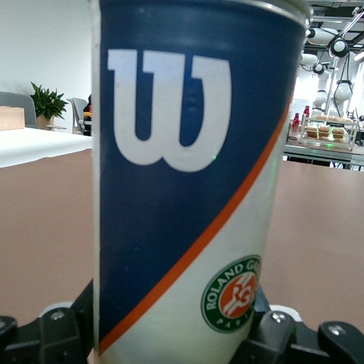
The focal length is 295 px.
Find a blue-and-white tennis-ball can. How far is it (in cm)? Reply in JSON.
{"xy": [193, 182], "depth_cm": 7.8}
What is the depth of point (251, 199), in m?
0.085
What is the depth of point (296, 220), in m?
0.518
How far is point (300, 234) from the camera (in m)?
0.455
